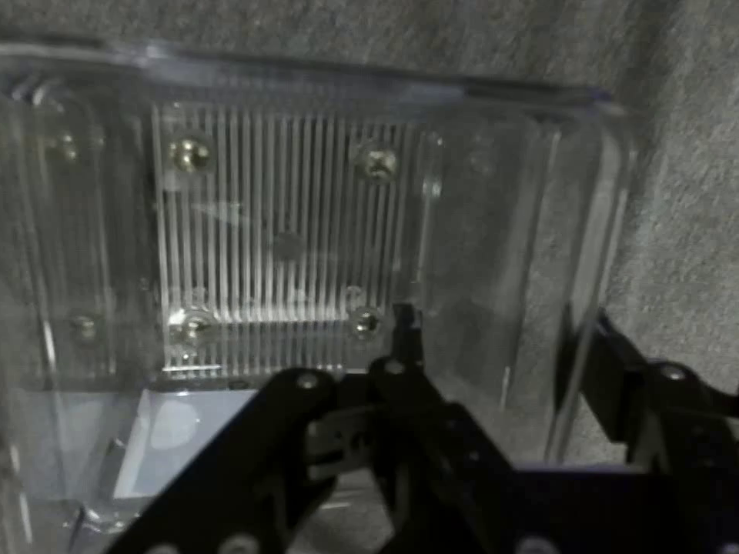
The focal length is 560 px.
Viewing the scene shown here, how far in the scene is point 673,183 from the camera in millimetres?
214

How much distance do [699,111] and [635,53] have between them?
3.6cm

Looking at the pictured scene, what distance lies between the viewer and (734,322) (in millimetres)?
244

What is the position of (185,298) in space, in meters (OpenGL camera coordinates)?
(-0.060, -0.007, -0.188)

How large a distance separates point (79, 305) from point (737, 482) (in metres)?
0.174

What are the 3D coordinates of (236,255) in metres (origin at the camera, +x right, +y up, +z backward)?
(-0.043, 0.007, -0.186)

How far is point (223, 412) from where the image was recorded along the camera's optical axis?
0.194 m

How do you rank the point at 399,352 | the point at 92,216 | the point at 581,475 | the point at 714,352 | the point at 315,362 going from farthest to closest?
the point at 714,352 > the point at 315,362 > the point at 92,216 > the point at 399,352 > the point at 581,475

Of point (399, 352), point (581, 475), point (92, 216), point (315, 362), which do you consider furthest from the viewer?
point (315, 362)

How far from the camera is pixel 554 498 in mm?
83

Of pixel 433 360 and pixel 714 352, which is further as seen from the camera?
pixel 714 352

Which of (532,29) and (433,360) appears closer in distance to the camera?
(532,29)

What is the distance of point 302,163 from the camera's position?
0.586 feet

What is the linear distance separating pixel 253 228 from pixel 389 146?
0.167 ft

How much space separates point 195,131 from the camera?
17.0cm

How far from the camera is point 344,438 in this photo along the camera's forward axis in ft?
0.379

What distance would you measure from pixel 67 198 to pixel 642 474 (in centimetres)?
16.2

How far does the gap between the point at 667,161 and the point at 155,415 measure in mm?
207

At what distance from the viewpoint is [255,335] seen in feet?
0.643

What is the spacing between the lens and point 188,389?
198 mm

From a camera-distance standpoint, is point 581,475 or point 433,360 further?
point 433,360

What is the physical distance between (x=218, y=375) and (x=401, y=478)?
10.9cm

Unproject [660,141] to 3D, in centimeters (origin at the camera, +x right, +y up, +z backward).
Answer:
(10.9, 5.1, -20.6)
